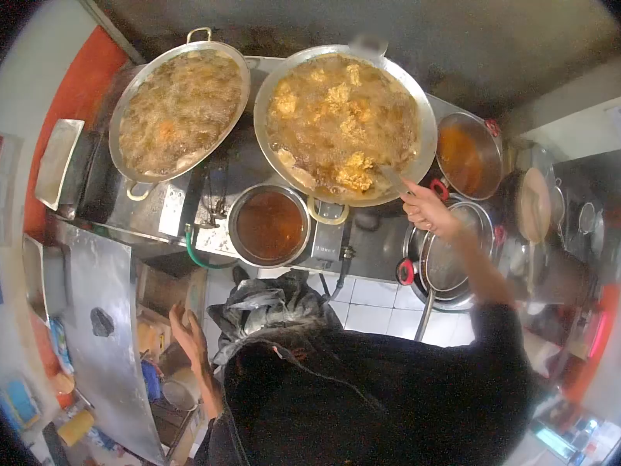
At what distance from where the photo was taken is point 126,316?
57.0 centimetres

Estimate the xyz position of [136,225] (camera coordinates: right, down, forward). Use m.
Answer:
(-0.728, -0.033, 0.799)

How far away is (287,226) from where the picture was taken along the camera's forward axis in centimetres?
73.2

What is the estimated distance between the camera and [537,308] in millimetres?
940

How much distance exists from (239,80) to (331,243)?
561 millimetres

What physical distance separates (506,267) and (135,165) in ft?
4.664

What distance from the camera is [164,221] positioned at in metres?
0.703

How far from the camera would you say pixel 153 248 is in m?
0.996

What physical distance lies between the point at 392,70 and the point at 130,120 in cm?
83.0

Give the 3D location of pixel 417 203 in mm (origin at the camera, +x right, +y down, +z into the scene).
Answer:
(221, -61, 456)

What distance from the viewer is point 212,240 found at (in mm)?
779

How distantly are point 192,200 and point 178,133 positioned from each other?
277 mm

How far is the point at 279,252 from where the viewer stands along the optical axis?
2.427ft

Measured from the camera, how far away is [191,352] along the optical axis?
1.467 ft

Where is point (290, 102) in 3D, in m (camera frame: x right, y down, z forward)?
(-0.054, -0.333, 0.540)

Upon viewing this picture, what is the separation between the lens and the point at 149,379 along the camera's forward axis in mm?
1031
